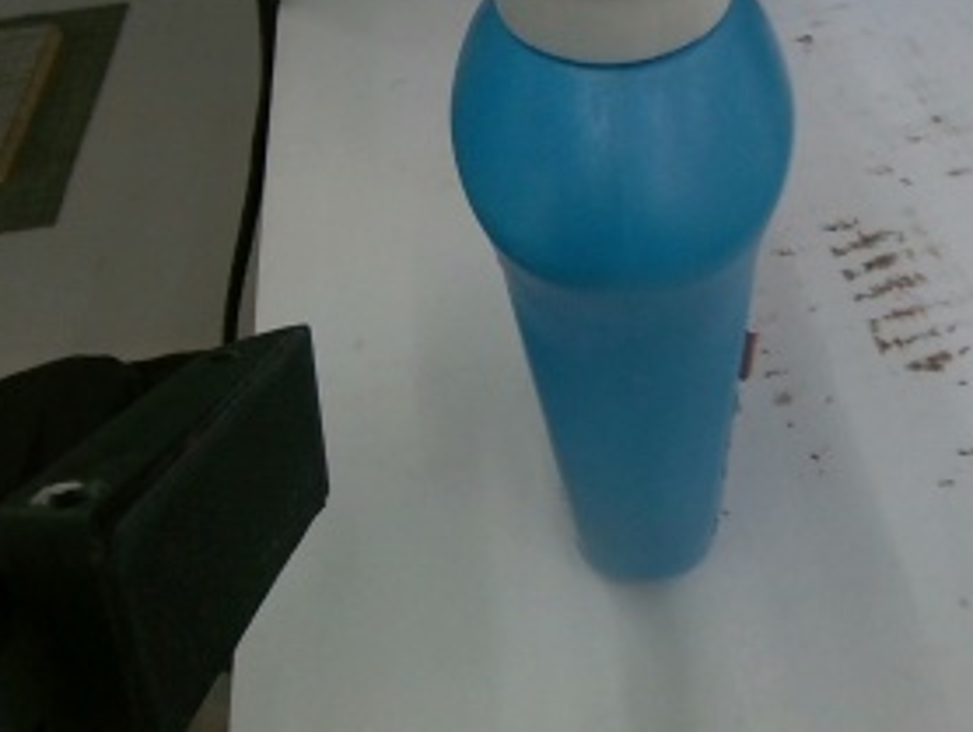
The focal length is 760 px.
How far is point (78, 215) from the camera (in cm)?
124.6
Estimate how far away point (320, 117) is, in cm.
35.3
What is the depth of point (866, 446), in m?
0.249
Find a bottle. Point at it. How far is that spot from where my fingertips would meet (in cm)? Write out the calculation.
Where the fingertips would meet: pixel (664, 355), depth ≈ 11.2 cm
Bottle: pixel (624, 92), depth ≈ 9.8 cm
Ahead = object depth - fingertip depth = 9.8 - 11.2 = -1.4 cm
Right of the fingertips ≈ -0.6 cm
Down from the fingertips ≈ -3.5 cm
Straight-line distance = √(ahead² + right² + down²) = √((-1.4)² + (-0.6)² + (-3.5)²) = 3.8 cm
